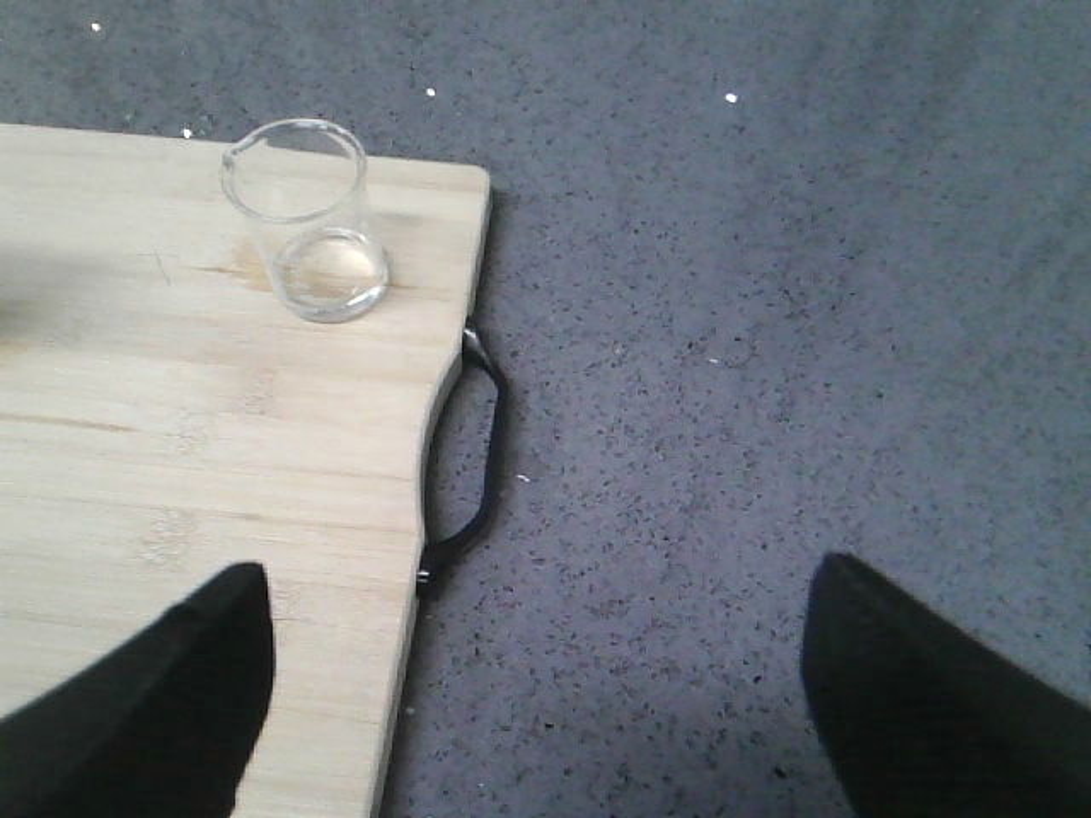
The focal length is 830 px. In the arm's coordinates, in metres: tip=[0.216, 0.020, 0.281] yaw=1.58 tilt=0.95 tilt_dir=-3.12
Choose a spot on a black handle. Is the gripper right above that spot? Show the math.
Black handle: pixel (440, 554)
Going straight down, the gripper lands at: (572, 801)
Gap right in the image ≈ -0.041 m
Gap up in the image ≈ 0.072 m
Image right, in the arm's axes = (cos(yaw), sin(yaw)) = (cos(1.58), sin(1.58)) = (-0.009, 1.000)
Image up, in the arm's axes = (-sin(yaw), cos(yaw)) = (-1.000, -0.009)
Move = gap right × image right + gap up × image up = -0.041 × (-0.009, 1.000) + 0.072 × (-1.000, -0.009) = (-0.072, -0.042) m
Goal = tip + move = (0.216, 0.020) + (-0.072, -0.042) = (0.144, -0.022) m
Length of the move = √((-0.072)² + (-0.042)²) = 0.083 m
Lined up (within 0.02 m)? 0.083 ≥ 0.02, so no
